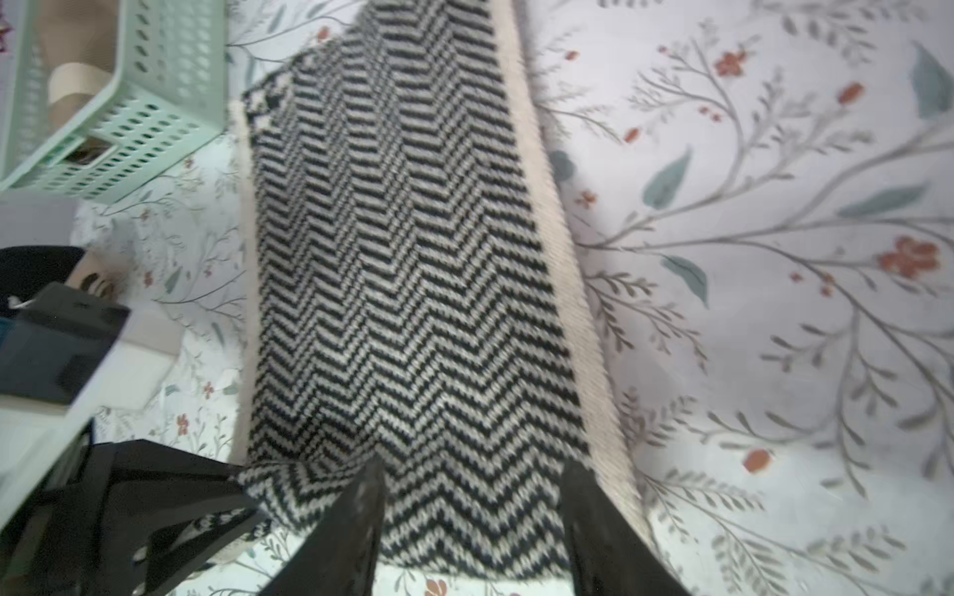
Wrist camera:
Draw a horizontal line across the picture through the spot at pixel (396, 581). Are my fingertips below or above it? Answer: above
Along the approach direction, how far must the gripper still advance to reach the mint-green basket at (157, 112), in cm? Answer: 26.4
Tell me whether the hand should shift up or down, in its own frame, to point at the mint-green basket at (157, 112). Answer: up
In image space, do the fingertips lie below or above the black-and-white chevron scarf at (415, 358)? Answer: below
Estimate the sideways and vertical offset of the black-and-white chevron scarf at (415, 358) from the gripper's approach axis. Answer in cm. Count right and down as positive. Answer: (-3.5, 3.2)
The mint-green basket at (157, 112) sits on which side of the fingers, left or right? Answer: left
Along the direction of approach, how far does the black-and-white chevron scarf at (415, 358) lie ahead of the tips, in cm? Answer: 9.6
